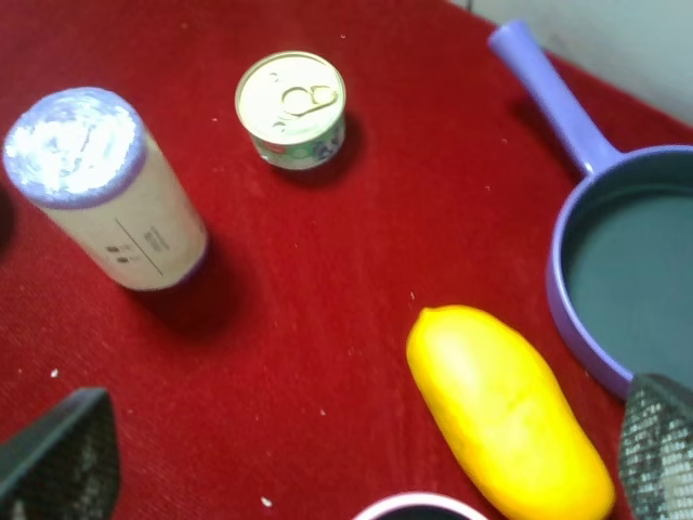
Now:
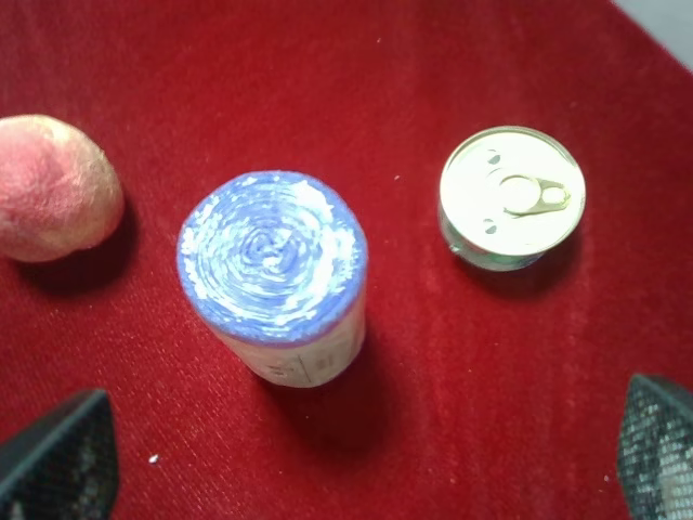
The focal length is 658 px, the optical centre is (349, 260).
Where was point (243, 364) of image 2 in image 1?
[111, 281]
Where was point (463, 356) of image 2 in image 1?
[289, 237]
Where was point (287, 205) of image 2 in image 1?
[78, 107]
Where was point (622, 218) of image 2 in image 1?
[393, 109]
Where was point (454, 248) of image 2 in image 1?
[265, 158]
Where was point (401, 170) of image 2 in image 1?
[217, 114]
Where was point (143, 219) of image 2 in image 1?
[15, 199]
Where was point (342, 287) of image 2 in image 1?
[125, 150]
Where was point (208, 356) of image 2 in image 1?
[85, 287]
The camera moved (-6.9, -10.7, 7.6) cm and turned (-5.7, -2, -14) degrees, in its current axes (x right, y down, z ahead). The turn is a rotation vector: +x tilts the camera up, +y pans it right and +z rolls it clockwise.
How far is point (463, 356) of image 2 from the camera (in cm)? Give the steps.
Match in image 1: (289, 237)
Lens distortion: small
With the camera's turn undone = (289, 237) rotated by (5.7, 2, 14) degrees = (327, 161)
Disparity in y = 161 − 356 = -195 px
Pixels from centre = 161 − 260 = -99 px
Depth = (focal length × move down − pixels from centre × move ahead) / disparity = (658 × (-10.7) − (-99) × 7.6) / (-195) = (-7040.6 − (-752.4)) / (-195) = -6288.2 / (-195) = 32.2 cm
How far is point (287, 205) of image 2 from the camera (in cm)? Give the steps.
Match in image 1: (78, 107)
Lens distortion: small
With the camera's turn undone = (78, 107) rotated by (5.7, 2, 14) degrees = (150, -21)
Disparity in y = -21 − 205 = -226 px
Pixels from centre = -21 − 260 = -281 px
Depth = (focal length × move down − pixels from centre × move ahead) / disparity = (658 × (-10.7) − (-281) × 7.6) / (-226) = (-7040.6 − (-2135.6)) / (-226) = -4905 / (-226) = 21.7 cm
